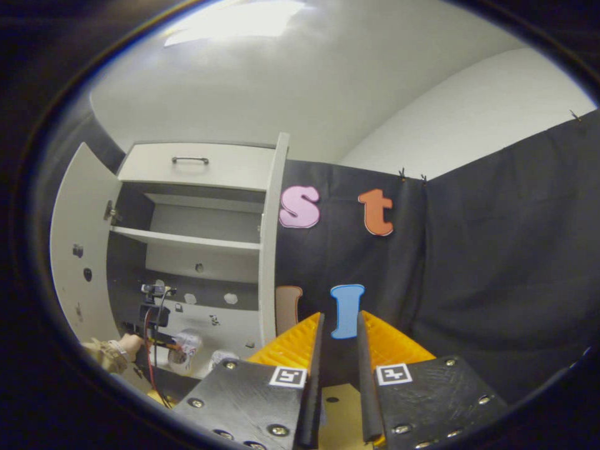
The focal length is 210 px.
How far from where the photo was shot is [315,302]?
0.734 metres

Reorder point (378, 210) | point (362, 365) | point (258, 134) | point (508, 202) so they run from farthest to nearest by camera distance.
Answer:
point (258, 134) → point (378, 210) → point (508, 202) → point (362, 365)

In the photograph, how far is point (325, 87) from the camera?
4.739 ft

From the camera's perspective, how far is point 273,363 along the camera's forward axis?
0.264ft

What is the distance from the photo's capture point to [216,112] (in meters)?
1.740

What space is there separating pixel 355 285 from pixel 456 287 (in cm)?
45.2

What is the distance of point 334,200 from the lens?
910 mm

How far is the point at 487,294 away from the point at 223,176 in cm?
98.9

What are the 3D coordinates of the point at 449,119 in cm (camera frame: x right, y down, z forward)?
(101.5, -89.4, 95.7)

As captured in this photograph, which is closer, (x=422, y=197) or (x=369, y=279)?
(x=369, y=279)

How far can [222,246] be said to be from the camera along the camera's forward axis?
18.30 inches

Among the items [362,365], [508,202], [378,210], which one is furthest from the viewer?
[378,210]

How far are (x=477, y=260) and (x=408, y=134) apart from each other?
54.99 inches

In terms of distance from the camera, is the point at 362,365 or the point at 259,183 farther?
the point at 259,183

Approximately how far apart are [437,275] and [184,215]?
1144 millimetres

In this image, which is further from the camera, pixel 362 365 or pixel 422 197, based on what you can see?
pixel 422 197

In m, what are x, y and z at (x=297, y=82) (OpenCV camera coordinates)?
(-0.113, -1.459, 1.398)

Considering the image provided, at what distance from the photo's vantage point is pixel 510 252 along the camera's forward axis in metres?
0.417

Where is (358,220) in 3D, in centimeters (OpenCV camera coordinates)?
(25.9, -2.1, 86.7)

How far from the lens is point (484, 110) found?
643 mm

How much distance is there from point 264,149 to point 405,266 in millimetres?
832

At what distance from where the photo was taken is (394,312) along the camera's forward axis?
0.788 meters

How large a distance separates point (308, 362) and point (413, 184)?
119.2 cm
